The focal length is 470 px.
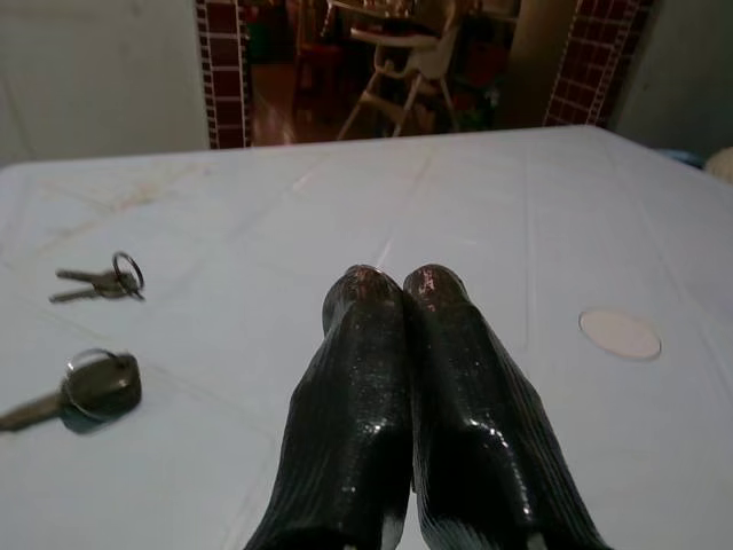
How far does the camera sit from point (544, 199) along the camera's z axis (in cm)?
48.4

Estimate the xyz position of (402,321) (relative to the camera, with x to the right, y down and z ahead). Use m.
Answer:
(0.006, 0.009, 0.077)

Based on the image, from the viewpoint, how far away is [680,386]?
26.7cm

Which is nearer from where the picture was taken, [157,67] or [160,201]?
[160,201]

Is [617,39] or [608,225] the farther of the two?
[617,39]

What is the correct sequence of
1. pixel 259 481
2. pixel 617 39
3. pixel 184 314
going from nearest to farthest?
pixel 259 481, pixel 184 314, pixel 617 39

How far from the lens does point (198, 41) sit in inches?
32.39

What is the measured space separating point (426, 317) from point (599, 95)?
127.9 cm

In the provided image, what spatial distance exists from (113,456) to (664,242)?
0.46 meters

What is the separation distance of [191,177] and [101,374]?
0.903 feet

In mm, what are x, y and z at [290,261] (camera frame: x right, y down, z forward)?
(-54, -5, 338)

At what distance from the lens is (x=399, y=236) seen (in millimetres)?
385

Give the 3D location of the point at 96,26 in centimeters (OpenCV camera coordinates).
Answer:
(-46.7, -42.1, 81.1)

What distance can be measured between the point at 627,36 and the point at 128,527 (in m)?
1.29

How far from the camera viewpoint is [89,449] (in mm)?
200

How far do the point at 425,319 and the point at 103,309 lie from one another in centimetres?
25.8

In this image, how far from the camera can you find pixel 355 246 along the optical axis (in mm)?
364

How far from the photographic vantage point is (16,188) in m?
0.40

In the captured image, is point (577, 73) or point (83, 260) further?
point (577, 73)

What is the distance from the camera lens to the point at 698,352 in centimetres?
29.6

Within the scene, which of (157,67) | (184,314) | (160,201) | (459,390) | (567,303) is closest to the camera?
(459,390)

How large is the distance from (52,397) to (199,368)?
0.215 feet

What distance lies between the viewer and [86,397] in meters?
0.21
